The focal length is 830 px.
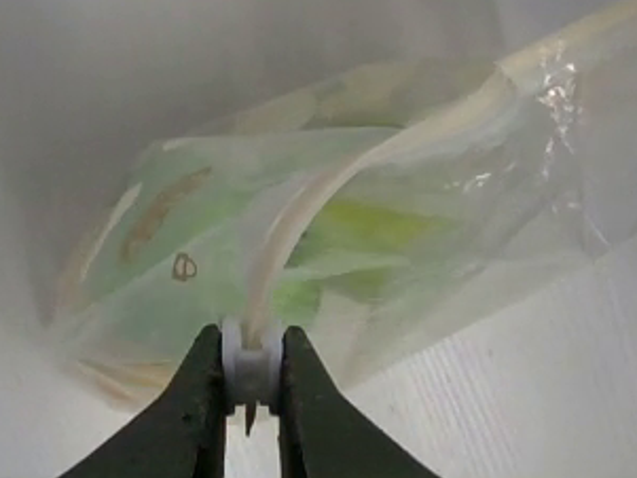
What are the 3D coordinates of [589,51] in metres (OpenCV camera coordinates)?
(0.063, -0.044, 0.197)

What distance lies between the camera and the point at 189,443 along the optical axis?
9.1 cm

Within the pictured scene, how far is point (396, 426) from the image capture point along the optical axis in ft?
1.267

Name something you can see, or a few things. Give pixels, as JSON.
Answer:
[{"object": "white strip", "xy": [305, 201]}]

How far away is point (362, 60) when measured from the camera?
375 millimetres

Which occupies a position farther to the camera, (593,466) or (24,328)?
(593,466)

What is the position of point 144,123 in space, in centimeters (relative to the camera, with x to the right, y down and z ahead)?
(-7.4, -4.9, 34.8)

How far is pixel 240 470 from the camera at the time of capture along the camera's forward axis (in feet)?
1.204

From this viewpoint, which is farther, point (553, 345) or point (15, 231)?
point (553, 345)

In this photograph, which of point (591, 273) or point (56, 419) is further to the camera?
point (591, 273)

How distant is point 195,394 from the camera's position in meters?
0.108

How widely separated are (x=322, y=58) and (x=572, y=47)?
0.186 meters

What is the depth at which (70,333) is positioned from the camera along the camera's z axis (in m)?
0.339

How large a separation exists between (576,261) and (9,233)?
0.859 ft

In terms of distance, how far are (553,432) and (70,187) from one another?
0.257 m

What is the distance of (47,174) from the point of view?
0.337 m

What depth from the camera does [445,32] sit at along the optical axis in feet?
1.264

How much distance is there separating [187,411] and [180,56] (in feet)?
0.892
